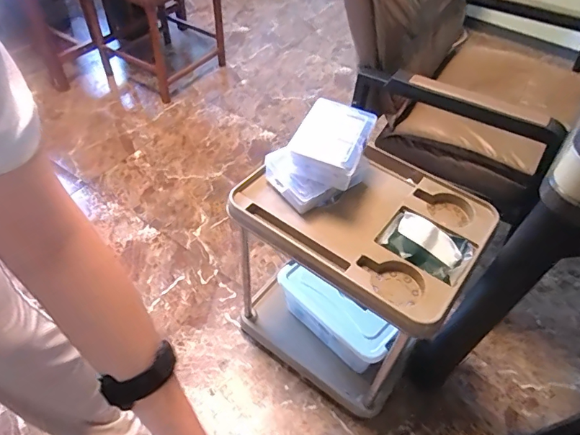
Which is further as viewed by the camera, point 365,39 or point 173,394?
point 365,39

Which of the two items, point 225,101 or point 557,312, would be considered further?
point 225,101

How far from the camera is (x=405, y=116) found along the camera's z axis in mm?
924

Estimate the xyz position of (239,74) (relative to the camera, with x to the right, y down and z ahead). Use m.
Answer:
(-0.216, -0.613, 1.870)

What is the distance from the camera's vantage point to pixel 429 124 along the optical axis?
0.907 meters

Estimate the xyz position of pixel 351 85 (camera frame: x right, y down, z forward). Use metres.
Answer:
(0.259, -0.553, 1.823)

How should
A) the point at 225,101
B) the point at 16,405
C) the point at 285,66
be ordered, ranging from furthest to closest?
the point at 285,66, the point at 225,101, the point at 16,405

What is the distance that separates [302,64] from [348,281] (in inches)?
58.47

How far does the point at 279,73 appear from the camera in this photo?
1.854 metres

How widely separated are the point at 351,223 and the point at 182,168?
0.877 metres

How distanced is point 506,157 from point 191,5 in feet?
6.293

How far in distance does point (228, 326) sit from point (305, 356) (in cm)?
22.5

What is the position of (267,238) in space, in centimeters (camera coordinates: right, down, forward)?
(-3.8, 3.5, 73.7)

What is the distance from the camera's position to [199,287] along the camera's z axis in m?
1.193

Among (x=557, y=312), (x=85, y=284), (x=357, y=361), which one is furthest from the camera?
(x=557, y=312)

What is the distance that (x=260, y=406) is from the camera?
98.0cm

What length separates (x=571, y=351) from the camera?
1144 millimetres

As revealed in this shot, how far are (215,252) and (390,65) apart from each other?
716 millimetres

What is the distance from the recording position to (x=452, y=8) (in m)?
0.992

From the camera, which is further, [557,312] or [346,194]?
[557,312]

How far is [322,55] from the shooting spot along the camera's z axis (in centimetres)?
195.6

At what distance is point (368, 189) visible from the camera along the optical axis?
0.811 metres

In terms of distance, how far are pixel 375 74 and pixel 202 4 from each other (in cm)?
172.4
